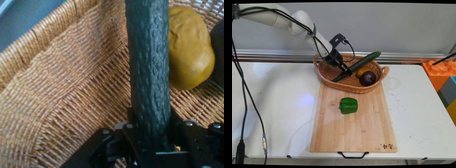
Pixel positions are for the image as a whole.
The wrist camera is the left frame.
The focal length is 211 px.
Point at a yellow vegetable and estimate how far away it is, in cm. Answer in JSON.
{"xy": [189, 49], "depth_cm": 20.1}
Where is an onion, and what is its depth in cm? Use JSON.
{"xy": [218, 52], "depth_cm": 20.8}
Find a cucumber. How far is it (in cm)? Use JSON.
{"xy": [148, 69], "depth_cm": 15.0}
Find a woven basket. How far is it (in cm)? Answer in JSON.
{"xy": [70, 88], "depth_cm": 23.1}
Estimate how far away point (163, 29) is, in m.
0.151
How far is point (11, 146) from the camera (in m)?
0.203
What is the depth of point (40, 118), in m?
0.218
